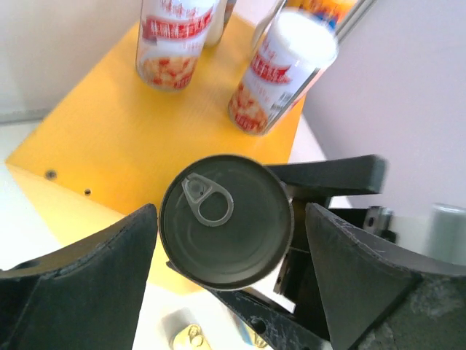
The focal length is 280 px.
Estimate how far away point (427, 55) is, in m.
0.629
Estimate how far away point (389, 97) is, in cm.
72.2
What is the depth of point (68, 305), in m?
0.072
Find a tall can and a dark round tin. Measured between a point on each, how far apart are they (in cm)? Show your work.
Tall can: pixel (173, 27), depth ≈ 24.5 cm
Dark round tin: pixel (227, 211), depth ≈ 15.9 cm
Offset in the image plane ≈ 15.7 cm
Depth offset = 24.5 - 15.9 = 8.6 cm
Straight-line distance = sqrt(offset in the image plane^2 + depth offset^2) = sqrt(15.7^2 + 8.6^2) = 17.9 cm
